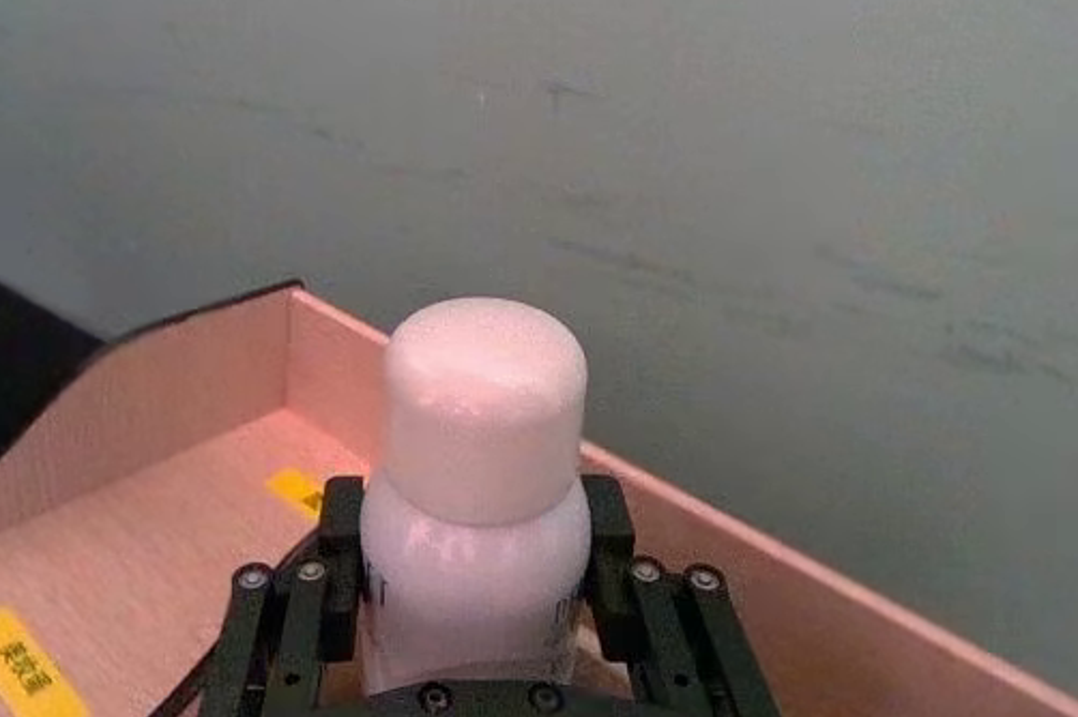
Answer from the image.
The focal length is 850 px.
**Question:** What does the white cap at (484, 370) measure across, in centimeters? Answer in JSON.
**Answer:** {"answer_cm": 3.1}

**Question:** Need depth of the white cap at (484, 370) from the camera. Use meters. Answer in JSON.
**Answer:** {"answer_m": 0.130}

